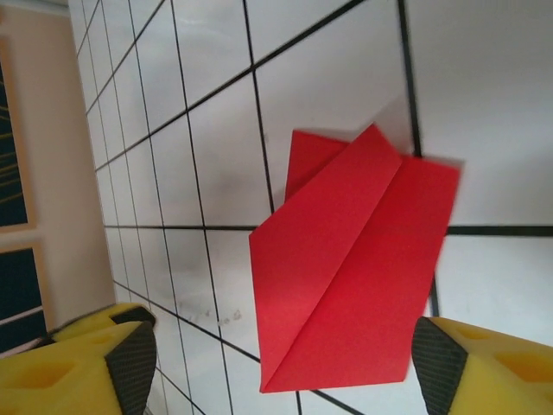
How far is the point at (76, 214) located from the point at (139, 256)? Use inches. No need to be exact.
10 in
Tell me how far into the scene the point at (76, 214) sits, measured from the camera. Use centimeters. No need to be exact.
62 cm
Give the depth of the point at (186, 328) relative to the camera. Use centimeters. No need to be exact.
36 cm
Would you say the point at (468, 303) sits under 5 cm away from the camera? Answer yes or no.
no
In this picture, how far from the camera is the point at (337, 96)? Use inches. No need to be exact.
6 in
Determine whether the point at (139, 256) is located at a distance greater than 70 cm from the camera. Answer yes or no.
no
